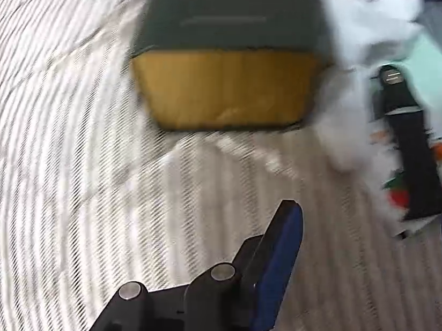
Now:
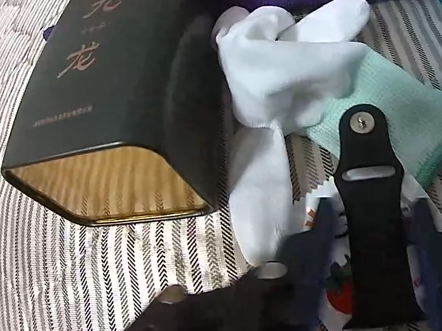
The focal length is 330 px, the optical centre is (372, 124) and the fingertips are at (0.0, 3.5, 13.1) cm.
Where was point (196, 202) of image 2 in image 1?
[295, 115]
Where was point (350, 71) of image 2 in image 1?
[411, 42]
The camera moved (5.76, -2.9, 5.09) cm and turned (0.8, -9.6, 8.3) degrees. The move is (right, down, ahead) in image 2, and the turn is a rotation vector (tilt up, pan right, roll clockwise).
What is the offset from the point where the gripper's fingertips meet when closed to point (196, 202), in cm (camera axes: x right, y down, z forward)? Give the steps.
Match in image 1: (295, 115)
Lens distortion: too large to triangulate
Depth: about 11.1 cm
Right of the camera: about -6.7 cm
Down from the camera: about 3.0 cm
Offset = (right, down, depth) - fingertips = (-6.7, 3.0, 11.1) - (0.0, 3.5, 13.1) = (-6.7, -0.5, -2.0) cm
Between the fingers? no
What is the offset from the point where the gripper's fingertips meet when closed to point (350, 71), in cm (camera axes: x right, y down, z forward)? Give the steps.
Match in image 1: (411, 42)
Lens distortion: small
Without the rotation = (411, 42) rotated by (-0.8, 9.6, -8.3) degrees = (456, 35)
Disparity in x = 456 - 350 = 106 px
Pixels from centre = 456 - 372 = 84 px
Depth = (focal length * move right - pixels from centre * move ahead) / disparity = (330 * 5.76 - 84 * 5.09) / 106 = (1900.8 - 427.56) / 106 = 1473.24 / 106 = 13.9 cm
Right of the camera = (x - centre x) * depth / focal length = (350 - 372) * 13.9 / 330 = -0.9 cm
Down from the camera = (y - centre y) * depth / focal length = (71 - 124) * 13.9 / 330 = -2.2 cm
Offset = (right, down, depth) - fingertips = (-0.9, -2.2, 13.9) - (0.0, 3.5, 13.1) = (-0.9, -5.7, 0.8) cm
Between the fingers? no
